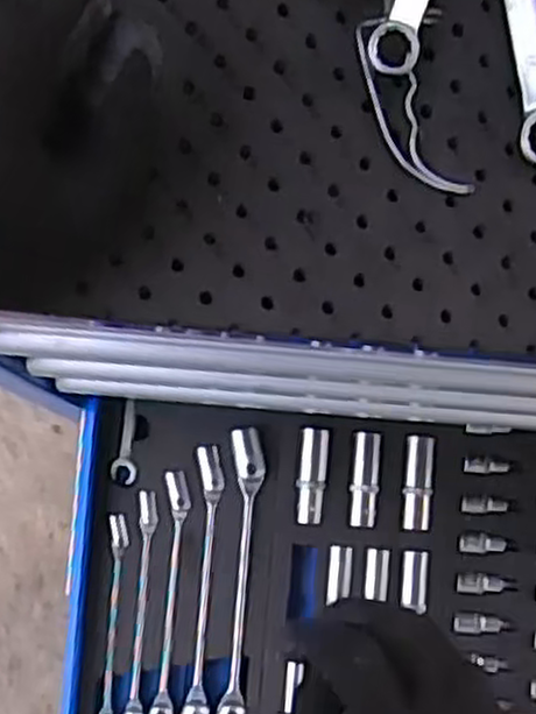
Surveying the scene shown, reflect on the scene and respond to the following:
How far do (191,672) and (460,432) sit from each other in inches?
11.62

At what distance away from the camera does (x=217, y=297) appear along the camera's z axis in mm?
335

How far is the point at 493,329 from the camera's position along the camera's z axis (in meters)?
0.334

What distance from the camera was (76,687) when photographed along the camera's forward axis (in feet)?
2.234

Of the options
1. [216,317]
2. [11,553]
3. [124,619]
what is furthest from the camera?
[11,553]

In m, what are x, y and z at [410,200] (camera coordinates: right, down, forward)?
(0.055, -0.059, 0.341)

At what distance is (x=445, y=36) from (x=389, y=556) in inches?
18.03

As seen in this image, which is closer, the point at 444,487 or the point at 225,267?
the point at 225,267

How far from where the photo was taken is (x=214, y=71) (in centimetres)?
34.5

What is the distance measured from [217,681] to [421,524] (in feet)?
0.687

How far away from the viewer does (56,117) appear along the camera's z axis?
299 millimetres

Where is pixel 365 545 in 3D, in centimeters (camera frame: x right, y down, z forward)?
(8.0, 15.6, 70.8)

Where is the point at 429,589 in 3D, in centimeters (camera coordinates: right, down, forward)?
(13.3, 19.2, 70.0)

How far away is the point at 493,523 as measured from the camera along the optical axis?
27.99 inches

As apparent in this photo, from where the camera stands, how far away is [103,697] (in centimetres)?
68.4

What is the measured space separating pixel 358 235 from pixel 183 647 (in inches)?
18.09

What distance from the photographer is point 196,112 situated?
342mm

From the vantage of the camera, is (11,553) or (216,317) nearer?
(216,317)

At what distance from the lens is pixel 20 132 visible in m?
0.293

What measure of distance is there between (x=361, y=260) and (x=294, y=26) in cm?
9.3

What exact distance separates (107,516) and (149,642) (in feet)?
0.349

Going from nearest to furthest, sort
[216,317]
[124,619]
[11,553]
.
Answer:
[216,317] → [124,619] → [11,553]

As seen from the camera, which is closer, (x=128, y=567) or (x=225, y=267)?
(x=225, y=267)
